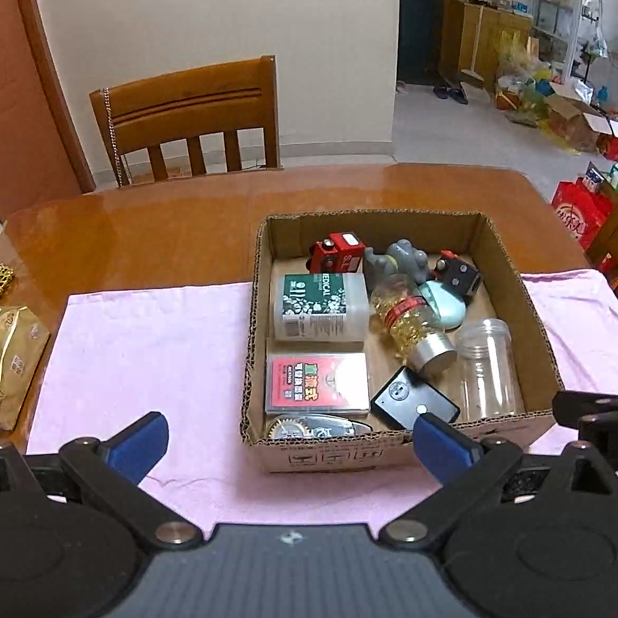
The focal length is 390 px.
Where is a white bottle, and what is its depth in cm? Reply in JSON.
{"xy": [326, 308], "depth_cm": 33.6}
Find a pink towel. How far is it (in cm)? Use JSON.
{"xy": [130, 353], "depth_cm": 39.3}
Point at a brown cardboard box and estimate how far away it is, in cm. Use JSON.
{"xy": [285, 236], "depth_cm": 42.1}
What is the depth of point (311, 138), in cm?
202.3
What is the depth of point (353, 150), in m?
2.076
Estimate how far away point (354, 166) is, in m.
0.594
